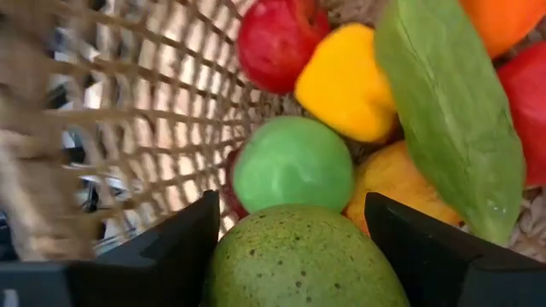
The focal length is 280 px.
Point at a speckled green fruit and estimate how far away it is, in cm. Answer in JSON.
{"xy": [296, 259], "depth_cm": 6.9}
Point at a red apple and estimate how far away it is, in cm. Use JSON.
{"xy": [285, 26], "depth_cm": 20.2}
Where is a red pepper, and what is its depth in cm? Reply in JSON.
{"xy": [522, 75], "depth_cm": 12.8}
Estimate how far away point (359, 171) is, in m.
0.190
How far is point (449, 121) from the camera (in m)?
0.123
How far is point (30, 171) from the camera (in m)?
0.104
